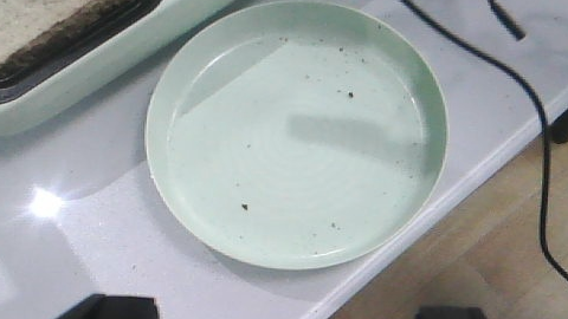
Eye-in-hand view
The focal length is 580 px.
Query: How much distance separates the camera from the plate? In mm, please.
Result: 371
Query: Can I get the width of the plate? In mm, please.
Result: 183
